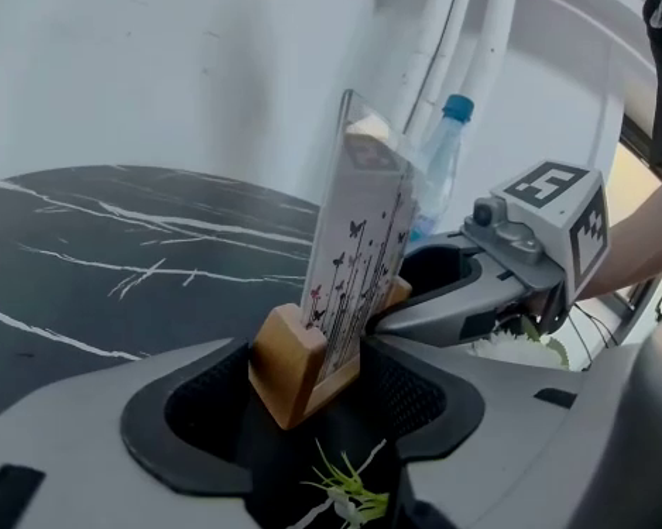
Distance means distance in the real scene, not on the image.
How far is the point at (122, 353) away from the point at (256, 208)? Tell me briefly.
Just about 28.1 centimetres.
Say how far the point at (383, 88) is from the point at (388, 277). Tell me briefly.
About 89.6 centimetres apart.
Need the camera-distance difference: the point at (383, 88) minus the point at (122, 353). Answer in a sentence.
The point at (383, 88) is 58.4 centimetres farther back.
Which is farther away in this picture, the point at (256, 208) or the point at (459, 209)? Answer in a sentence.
The point at (459, 209), it's more distant.
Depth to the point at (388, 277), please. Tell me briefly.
Somewhere near 11.8 centimetres.
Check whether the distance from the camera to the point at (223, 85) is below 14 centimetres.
no
